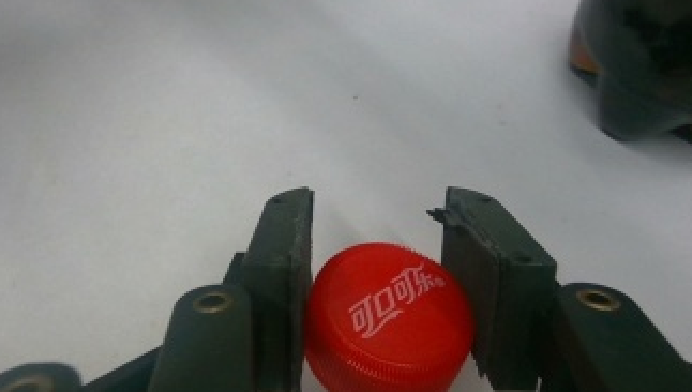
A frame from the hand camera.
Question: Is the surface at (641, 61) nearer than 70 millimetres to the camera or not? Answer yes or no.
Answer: no

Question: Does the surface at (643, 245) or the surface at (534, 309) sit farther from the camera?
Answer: the surface at (643, 245)

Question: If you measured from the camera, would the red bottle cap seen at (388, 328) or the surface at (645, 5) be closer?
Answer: the red bottle cap seen at (388, 328)

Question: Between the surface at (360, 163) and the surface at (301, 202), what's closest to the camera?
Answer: the surface at (301, 202)

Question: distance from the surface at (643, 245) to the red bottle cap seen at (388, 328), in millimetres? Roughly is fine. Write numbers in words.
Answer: seventy-eight millimetres

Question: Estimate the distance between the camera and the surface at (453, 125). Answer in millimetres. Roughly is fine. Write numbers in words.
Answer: one hundred thirty-six millimetres

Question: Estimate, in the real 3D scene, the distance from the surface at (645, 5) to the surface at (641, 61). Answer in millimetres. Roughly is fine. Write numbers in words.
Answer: thirteen millimetres

